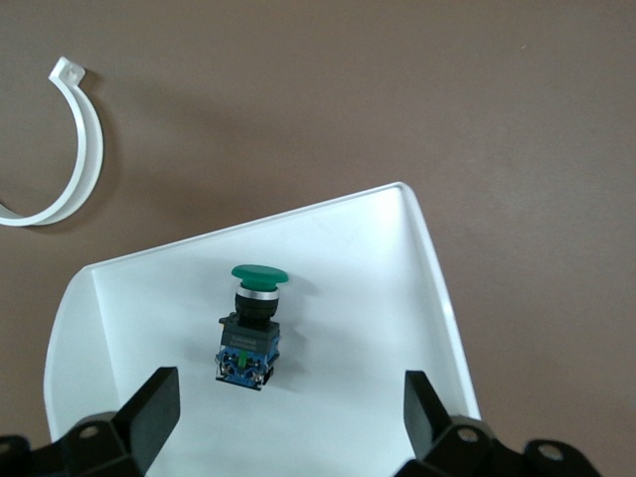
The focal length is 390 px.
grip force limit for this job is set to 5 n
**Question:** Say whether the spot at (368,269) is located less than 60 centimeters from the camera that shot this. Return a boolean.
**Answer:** True

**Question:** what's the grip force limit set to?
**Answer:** 5 n

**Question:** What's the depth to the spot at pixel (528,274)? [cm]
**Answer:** 31.8 centimeters

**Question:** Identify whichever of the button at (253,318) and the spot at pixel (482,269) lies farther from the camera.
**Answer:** The spot at pixel (482,269)

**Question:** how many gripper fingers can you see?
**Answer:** there are two gripper fingers.

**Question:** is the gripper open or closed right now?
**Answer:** open

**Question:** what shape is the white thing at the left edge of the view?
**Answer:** a curved c-like arc

